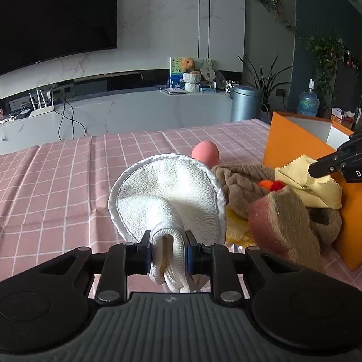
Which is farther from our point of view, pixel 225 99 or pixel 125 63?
pixel 225 99

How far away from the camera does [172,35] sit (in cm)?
139.1

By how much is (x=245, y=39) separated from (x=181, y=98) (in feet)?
3.177

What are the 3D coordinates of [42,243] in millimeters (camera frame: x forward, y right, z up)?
(228, -189, -85)

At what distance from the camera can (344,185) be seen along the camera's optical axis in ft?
0.715

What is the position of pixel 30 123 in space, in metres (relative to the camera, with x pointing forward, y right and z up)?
(1.157, -1.068, 0.419)

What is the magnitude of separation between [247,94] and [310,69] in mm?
1422

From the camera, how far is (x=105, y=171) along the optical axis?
14.86 inches

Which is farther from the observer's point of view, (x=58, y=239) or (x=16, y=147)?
(x=16, y=147)

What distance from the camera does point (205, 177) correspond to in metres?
0.168

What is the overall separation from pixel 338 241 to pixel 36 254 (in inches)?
16.52

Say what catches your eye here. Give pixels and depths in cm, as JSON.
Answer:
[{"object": "pink checked tablecloth", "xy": [30, 189], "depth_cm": 32.3}, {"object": "white TV console", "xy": [113, 111], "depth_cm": 136.6}]

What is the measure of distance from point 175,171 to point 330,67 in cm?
275.1

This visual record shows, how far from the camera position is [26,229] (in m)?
0.244

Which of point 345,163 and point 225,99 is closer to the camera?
point 345,163

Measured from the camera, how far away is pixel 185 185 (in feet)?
0.558

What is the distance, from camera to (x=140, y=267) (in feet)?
0.299

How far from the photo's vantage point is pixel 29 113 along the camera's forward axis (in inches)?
47.60
